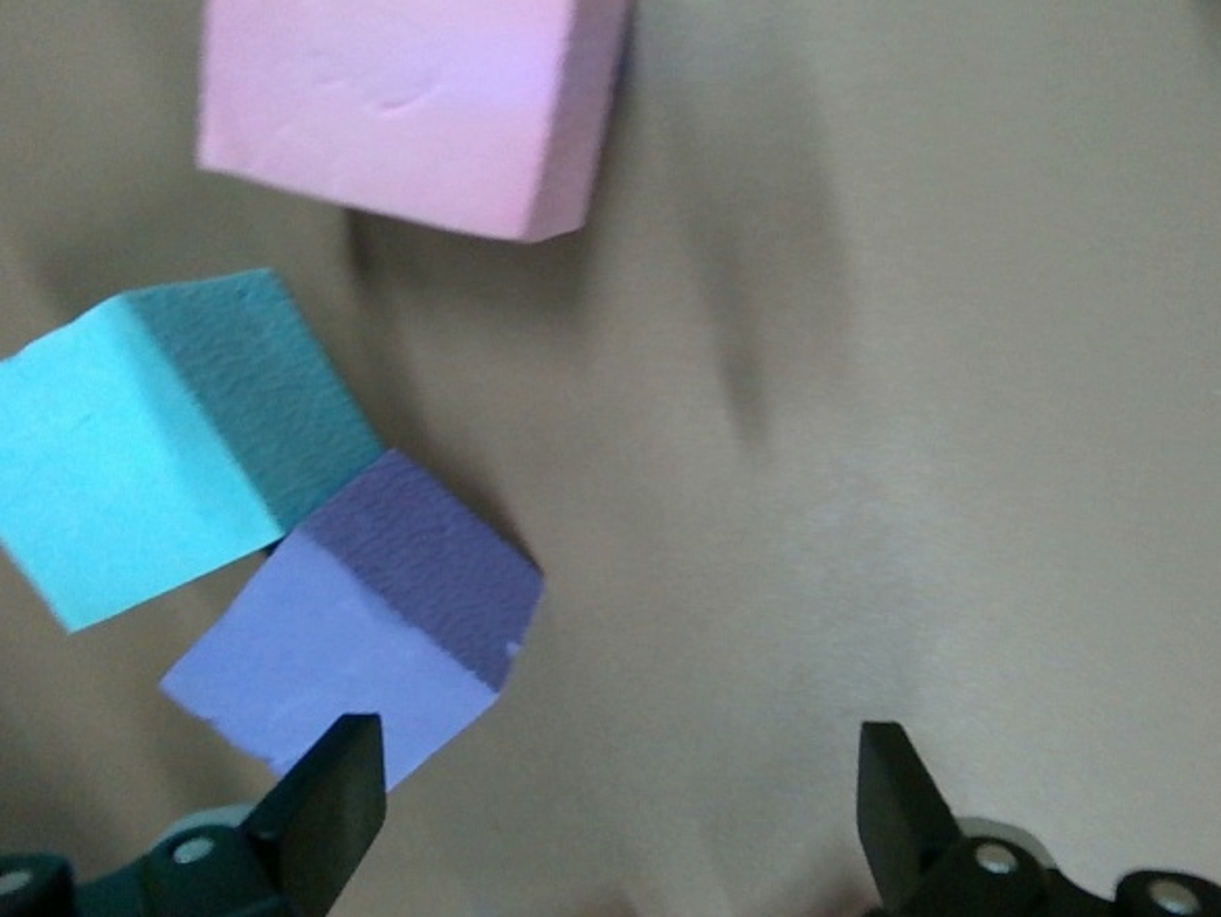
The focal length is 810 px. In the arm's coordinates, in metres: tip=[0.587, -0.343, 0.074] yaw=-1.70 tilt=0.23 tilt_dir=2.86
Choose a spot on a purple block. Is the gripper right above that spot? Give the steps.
Purple block: at (357, 626)
Where the gripper would land: (647, 582)
Error right in the image ≈ -0.062 m
Error up in the image ≈ 0.017 m, ignoring height (the point only appears below the landing spot because of the viewpoint)
Image right, in the arm's axes = (cos(yaw), sin(yaw)) = (cos(-1.70), sin(-1.70)) = (-0.129, -0.992)
Image up, in the arm's axes = (-sin(yaw), cos(yaw)) = (0.992, -0.129)
Move = error right × image right + error up × image up = -0.062 × (-0.129, -0.992) + 0.017 × (0.992, -0.129) = (0.025, 0.059) m
Goal = tip + move = (0.587, -0.343) + (0.025, 0.059) = (0.612, -0.284) m
Length of the move = √(0.025² + 0.059²) = 0.064 m
Lined up (within 0.02 m)? 0.064 ≥ 0.02, so no
